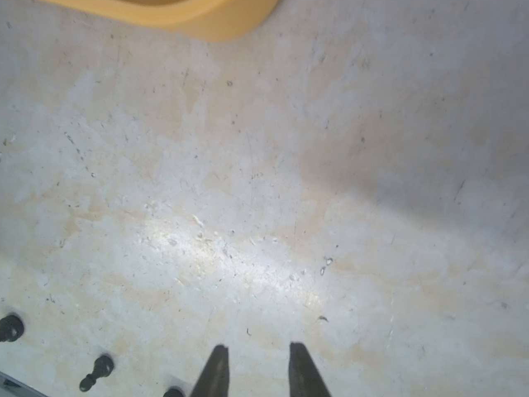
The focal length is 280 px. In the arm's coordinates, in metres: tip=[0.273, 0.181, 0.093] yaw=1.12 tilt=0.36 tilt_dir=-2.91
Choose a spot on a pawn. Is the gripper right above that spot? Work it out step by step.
Pawn: pixel (10, 328)
Going straight down, the gripper lands at: (292, 249)
Offset right in the image ≈ -0.232 m
Offset up in the image ≈ -0.085 m
Image right, in the arm's axes = (cos(yaw), sin(yaw)) = (cos(1.12), sin(1.12)) = (0.436, 0.900)
Image up, in the arm's axes = (-sin(yaw), cos(yaw)) = (-0.900, 0.436)
Move = offset right × image right + offset up × image up = -0.232 × (0.436, 0.900) + (-0.085) × (-0.900, 0.436) = (-0.025, -0.246) m
New position = tip + move = (0.273, 0.181) + (-0.025, -0.246) = (0.248, -0.065) m
Distance to move = √((-0.025)² + (-0.246)²) = 0.247 m
Lined up (within 0.02 m)? 0.247 ≥ 0.02, so no
